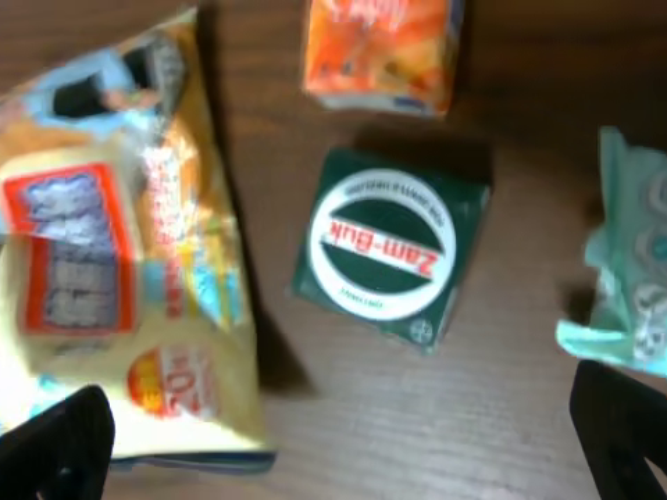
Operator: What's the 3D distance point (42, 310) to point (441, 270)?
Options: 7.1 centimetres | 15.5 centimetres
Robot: 15.5 centimetres
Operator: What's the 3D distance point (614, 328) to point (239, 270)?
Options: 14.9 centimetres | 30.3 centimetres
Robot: 14.9 centimetres
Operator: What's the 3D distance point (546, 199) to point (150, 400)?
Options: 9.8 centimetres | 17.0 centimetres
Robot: 17.0 centimetres
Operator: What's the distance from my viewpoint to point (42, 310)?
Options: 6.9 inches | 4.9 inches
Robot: 6.9 inches
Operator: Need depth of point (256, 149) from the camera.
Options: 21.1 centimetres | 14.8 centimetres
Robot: 21.1 centimetres
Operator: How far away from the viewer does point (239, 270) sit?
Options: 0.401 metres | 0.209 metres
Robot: 0.209 metres
